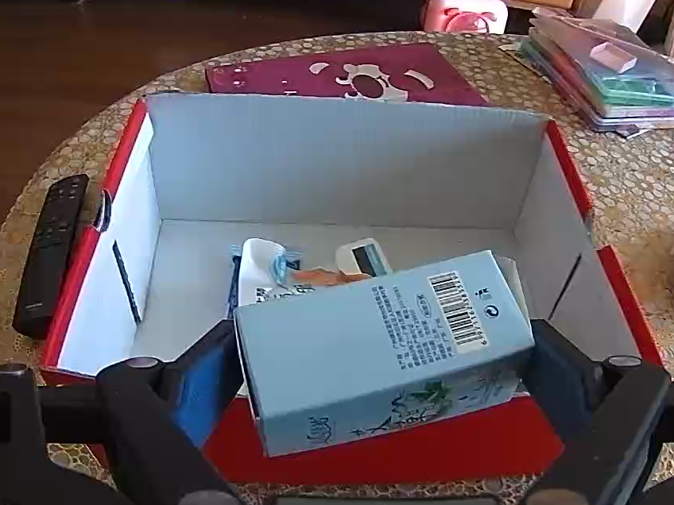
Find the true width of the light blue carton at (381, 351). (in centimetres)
3.8 centimetres
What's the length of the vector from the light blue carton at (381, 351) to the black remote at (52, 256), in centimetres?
32.7 centimetres
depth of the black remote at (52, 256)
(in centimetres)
36.4 centimetres
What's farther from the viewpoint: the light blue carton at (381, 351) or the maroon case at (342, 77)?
the maroon case
